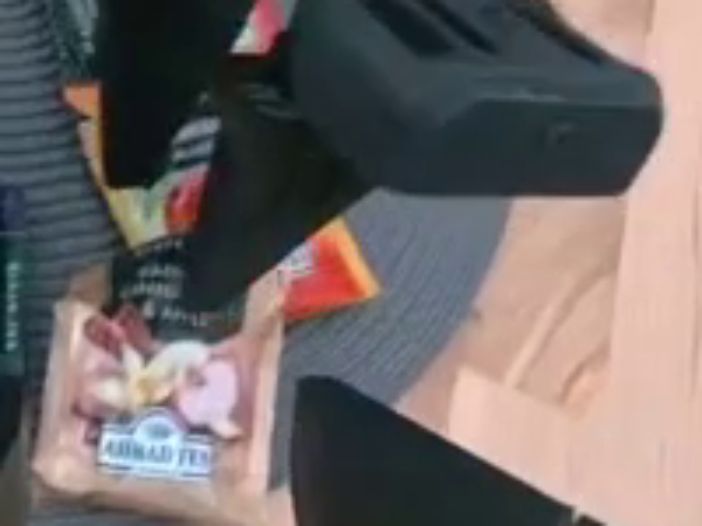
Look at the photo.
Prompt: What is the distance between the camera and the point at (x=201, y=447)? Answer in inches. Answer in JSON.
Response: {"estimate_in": 12}

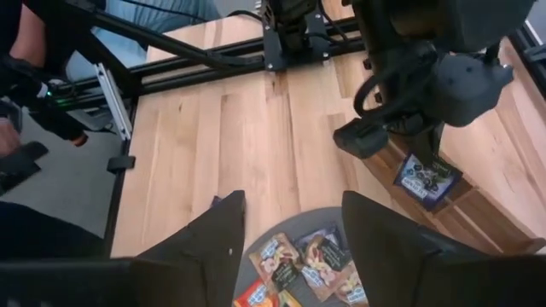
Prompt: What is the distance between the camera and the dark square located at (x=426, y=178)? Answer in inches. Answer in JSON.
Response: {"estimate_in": 13}

